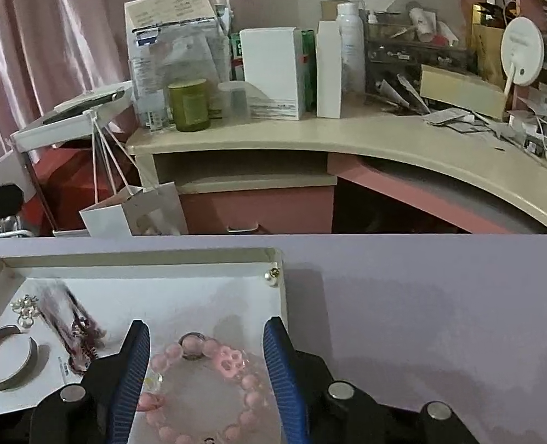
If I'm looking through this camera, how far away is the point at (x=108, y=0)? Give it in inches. The point at (x=108, y=0) sits about 28.4 in away.
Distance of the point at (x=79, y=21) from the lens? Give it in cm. 69.7 cm or so.
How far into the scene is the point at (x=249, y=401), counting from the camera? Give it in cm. Its depth is about 18.3 cm.
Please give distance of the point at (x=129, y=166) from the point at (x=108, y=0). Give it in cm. Straight line: 55.3 cm.
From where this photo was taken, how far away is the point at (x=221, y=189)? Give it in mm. The depth is 658 mm.
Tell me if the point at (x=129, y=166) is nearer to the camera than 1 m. yes
